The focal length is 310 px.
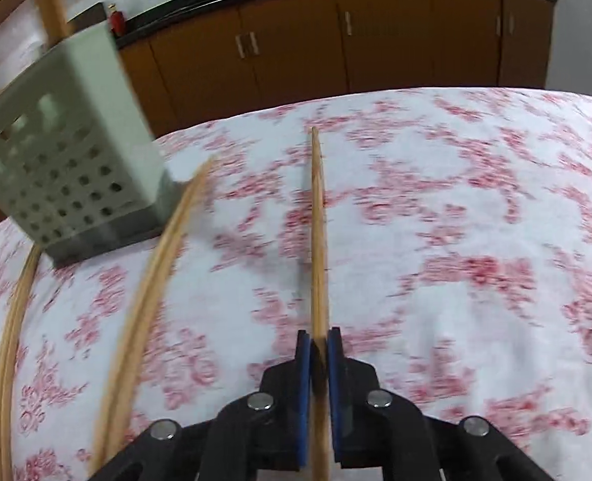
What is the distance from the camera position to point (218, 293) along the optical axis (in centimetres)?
15.7

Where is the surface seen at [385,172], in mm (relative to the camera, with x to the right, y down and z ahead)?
(58, -46, 199)

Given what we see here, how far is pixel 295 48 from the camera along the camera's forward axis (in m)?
1.09

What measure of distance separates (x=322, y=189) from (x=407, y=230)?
61 millimetres

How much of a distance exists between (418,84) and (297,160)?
4.372 feet

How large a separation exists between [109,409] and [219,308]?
0.08m

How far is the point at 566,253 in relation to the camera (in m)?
0.13

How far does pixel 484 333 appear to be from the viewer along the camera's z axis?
113mm

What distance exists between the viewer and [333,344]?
4.14 inches

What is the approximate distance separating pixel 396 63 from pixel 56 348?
143.8cm

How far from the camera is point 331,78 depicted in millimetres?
1209

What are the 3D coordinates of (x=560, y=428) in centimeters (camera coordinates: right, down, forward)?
(10.5, 7.4, 7.4)

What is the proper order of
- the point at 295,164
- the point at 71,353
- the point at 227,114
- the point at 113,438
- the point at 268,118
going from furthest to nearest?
the point at 227,114
the point at 268,118
the point at 295,164
the point at 71,353
the point at 113,438

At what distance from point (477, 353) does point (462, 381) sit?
0.01 metres

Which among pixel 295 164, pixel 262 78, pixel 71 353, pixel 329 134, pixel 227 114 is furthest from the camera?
pixel 227 114

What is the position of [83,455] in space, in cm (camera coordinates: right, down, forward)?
(-11.2, 10.5, 10.3)

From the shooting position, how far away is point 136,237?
200mm

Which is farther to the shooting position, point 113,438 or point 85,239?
point 85,239

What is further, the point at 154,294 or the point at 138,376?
the point at 154,294

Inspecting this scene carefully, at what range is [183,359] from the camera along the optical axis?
0.13 metres

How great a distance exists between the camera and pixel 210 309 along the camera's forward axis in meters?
0.15

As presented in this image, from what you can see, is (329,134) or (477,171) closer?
(477,171)
